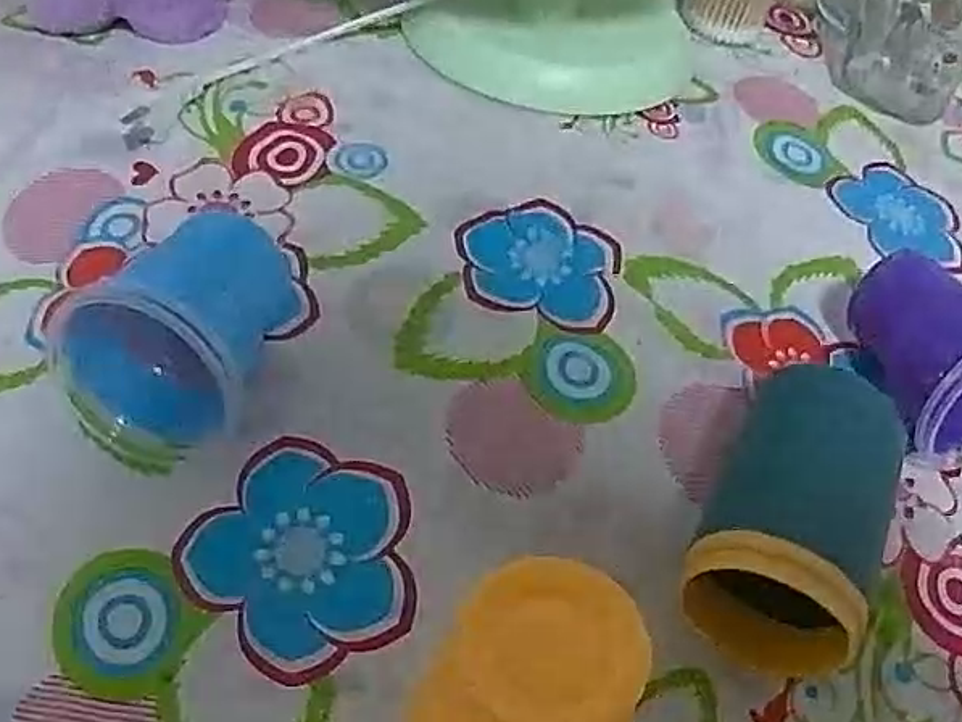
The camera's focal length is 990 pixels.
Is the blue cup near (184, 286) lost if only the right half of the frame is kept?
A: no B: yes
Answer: B: yes
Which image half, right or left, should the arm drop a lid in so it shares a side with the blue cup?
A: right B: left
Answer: B: left
